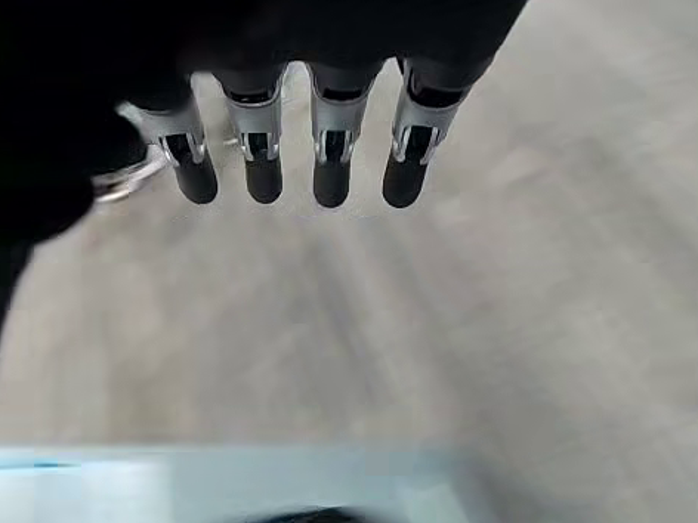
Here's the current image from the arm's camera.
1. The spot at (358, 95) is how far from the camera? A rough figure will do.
Close to 0.14 meters.
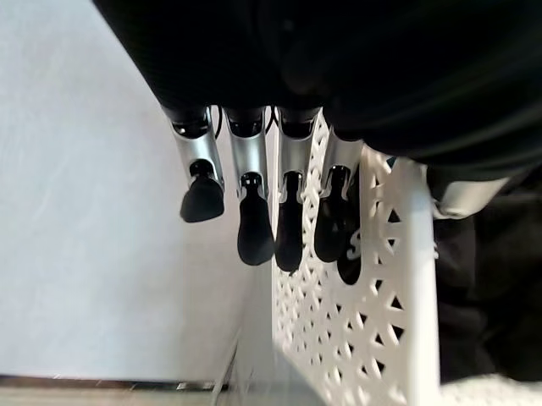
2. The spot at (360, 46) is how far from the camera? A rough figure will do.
Close to 0.06 meters.
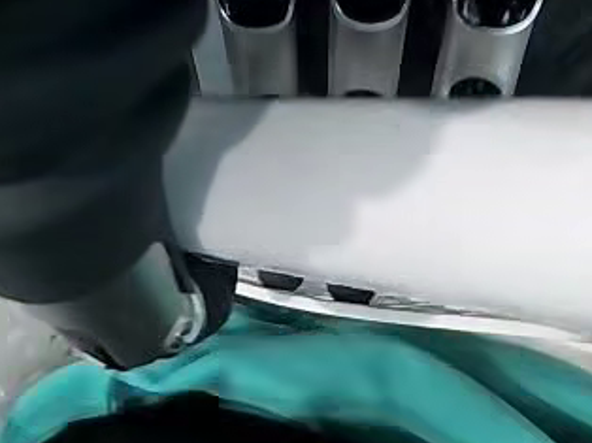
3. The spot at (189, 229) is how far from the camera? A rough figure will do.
Close to 0.10 meters.
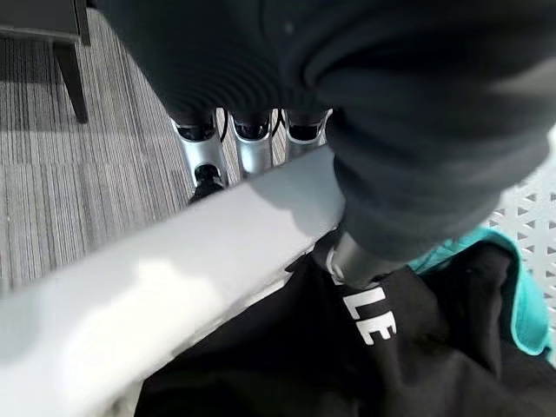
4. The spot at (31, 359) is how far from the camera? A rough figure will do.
Close to 0.06 meters.
